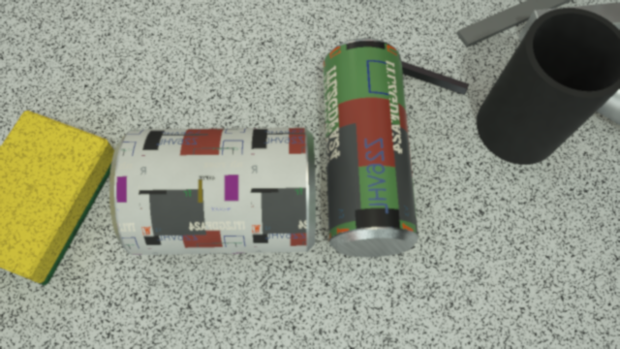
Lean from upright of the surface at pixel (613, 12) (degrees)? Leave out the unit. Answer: 90
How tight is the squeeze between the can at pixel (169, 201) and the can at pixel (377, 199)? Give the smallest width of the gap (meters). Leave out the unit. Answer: 0.009
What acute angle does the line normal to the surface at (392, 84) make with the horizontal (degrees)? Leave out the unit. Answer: 53
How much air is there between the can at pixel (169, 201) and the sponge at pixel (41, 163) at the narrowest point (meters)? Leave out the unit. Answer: 0.021
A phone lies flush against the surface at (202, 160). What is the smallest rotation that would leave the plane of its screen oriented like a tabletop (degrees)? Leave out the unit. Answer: 5
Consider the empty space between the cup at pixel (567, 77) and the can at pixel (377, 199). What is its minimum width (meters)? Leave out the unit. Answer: 0.056
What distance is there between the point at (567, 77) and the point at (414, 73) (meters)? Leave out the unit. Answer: 0.101
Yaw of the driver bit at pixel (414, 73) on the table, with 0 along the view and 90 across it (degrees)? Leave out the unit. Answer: 72
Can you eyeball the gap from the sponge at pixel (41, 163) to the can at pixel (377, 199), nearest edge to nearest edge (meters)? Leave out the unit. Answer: 0.139
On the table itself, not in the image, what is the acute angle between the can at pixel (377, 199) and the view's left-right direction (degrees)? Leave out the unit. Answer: 89
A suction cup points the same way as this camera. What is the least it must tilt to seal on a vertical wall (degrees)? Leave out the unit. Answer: 68
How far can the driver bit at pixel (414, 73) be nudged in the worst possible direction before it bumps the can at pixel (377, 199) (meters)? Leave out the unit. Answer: 0.010
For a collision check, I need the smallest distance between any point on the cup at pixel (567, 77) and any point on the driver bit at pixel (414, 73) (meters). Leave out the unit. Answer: 0.014
